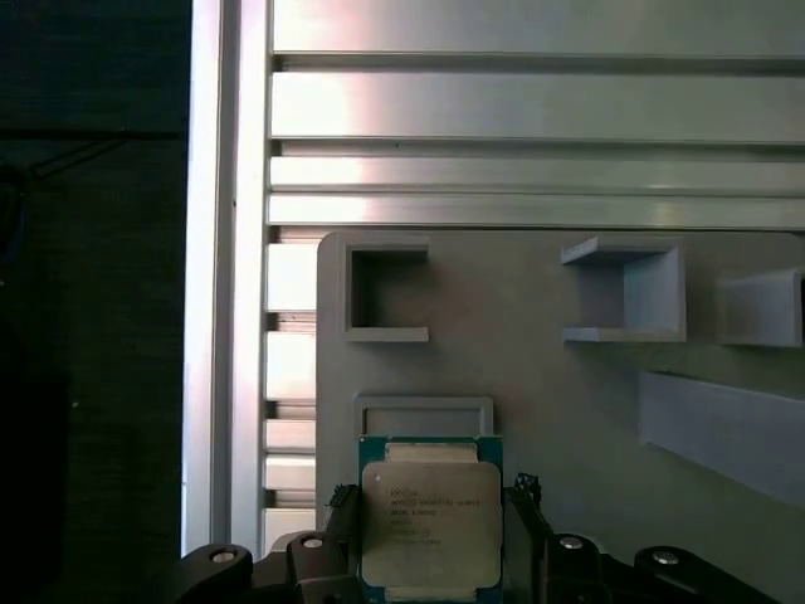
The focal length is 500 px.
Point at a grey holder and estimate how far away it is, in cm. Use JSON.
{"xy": [630, 276], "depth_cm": 21.0}
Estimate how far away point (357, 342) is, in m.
0.219
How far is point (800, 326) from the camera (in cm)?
17.9
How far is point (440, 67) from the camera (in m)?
0.232
